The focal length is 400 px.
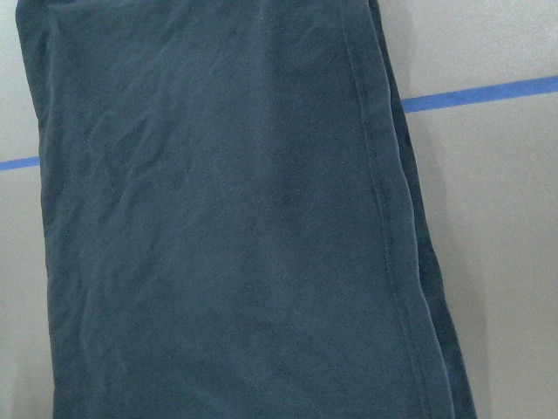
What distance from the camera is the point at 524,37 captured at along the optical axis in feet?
0.815

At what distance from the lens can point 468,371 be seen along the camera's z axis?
0.249 m

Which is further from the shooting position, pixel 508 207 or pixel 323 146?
pixel 323 146

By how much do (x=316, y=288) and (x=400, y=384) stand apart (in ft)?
0.266

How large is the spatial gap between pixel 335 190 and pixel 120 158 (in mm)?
208

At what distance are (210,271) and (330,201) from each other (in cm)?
11.4

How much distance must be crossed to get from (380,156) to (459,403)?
16.3 cm

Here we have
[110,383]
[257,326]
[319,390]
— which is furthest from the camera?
[110,383]

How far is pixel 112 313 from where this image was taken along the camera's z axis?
0.362 meters

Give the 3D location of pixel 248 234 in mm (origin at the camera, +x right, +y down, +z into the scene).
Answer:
(-24, 20, 312)

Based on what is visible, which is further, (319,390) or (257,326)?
(257,326)

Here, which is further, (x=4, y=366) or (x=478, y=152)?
(x=4, y=366)

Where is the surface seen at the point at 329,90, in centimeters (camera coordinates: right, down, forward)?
(3.6, -8.7, 29.6)

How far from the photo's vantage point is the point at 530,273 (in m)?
0.239

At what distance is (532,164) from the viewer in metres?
0.242

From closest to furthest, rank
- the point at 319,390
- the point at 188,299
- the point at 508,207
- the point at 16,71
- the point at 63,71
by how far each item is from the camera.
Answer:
1. the point at 508,207
2. the point at 319,390
3. the point at 188,299
4. the point at 63,71
5. the point at 16,71

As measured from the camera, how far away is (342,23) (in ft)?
0.965

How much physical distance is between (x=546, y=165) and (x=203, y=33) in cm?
28.1

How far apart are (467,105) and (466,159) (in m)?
0.035

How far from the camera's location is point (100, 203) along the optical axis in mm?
379

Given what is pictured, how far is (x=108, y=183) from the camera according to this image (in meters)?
0.377

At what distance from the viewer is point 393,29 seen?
0.932 ft

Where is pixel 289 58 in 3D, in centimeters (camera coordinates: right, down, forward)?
(0.8, -11.6, 31.2)
